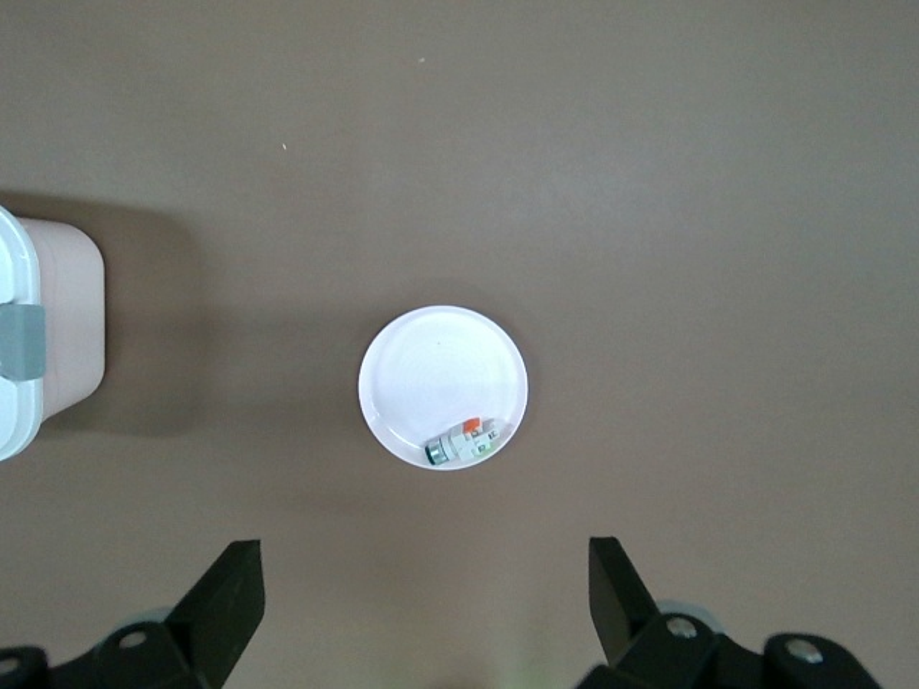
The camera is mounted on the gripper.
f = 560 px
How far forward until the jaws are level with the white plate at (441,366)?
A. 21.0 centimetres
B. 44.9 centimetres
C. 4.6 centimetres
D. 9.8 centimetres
B
